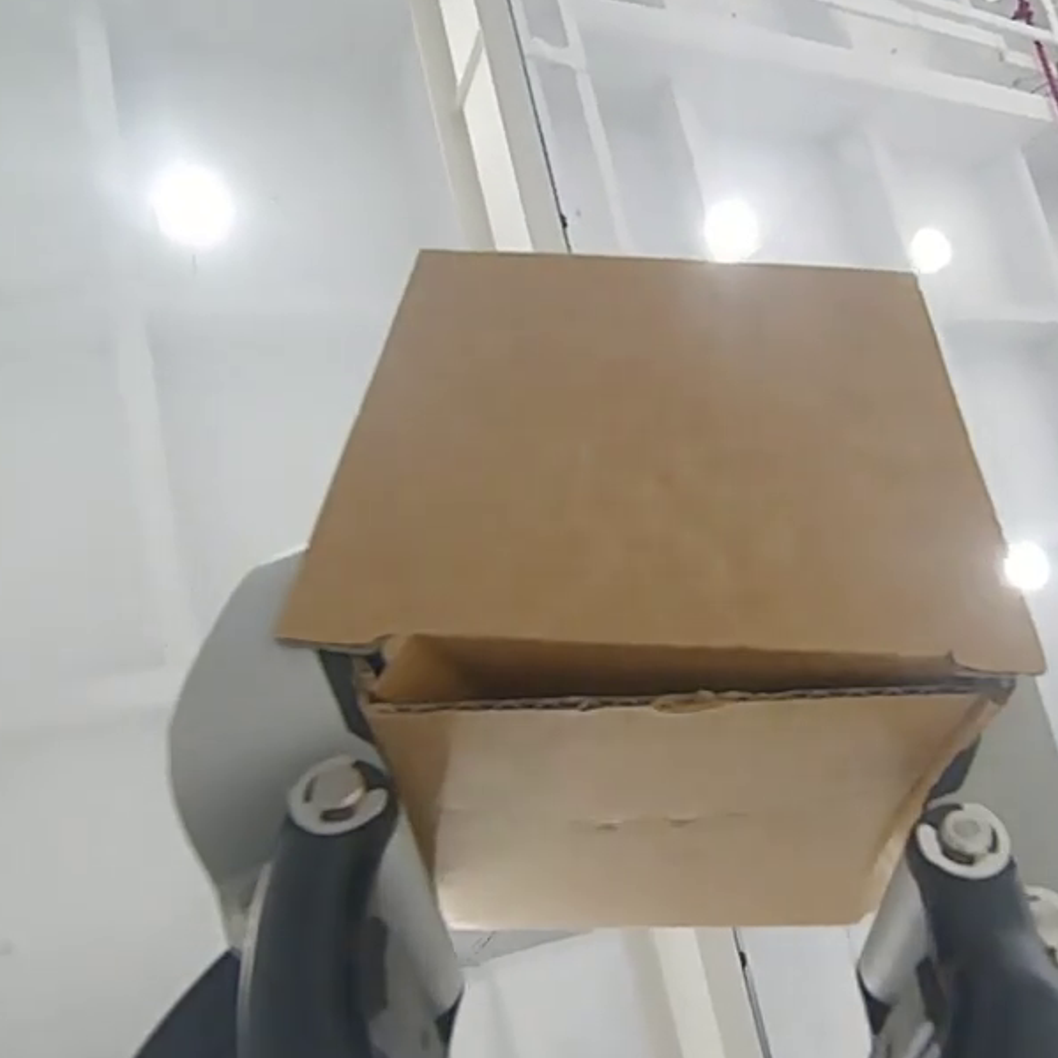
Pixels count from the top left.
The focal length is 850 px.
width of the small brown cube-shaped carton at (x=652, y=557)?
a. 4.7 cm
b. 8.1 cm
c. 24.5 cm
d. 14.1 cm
b

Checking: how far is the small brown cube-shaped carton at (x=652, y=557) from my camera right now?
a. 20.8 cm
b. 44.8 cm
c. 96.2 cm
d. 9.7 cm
d

